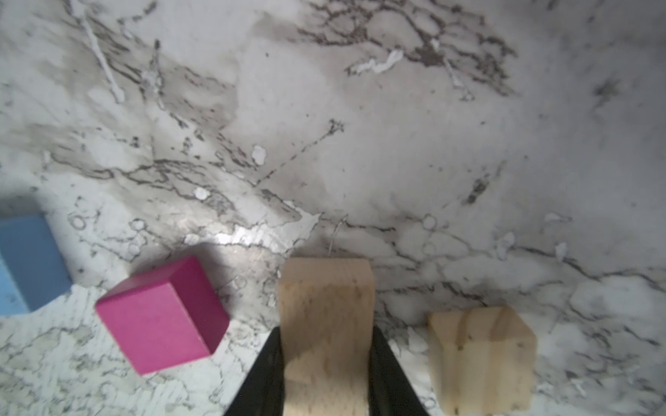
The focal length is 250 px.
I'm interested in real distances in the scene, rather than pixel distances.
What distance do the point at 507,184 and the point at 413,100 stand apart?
0.129 feet

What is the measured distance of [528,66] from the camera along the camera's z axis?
70 millimetres

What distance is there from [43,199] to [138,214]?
3.4 centimetres

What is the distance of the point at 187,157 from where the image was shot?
8.0cm

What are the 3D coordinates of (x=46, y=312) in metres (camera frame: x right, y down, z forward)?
(-0.116, 0.040, 0.101)

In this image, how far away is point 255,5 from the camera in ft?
0.220

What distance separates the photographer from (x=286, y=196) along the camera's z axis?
8.4cm

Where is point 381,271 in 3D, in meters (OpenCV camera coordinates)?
(0.017, 0.021, 0.091)

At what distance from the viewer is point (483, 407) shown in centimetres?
9.0

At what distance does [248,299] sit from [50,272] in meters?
0.070

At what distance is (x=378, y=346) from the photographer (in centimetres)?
8.3

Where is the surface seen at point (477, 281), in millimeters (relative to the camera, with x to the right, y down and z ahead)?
(51, 24, 92)

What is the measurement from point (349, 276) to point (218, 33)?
0.251 feet

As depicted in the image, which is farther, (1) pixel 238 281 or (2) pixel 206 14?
(1) pixel 238 281

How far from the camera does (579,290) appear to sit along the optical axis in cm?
9.2

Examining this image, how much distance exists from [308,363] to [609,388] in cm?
12.0

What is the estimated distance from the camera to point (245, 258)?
0.300 feet

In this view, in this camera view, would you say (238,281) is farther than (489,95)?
Yes

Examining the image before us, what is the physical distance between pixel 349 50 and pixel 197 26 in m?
0.043

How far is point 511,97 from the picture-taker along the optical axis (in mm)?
72
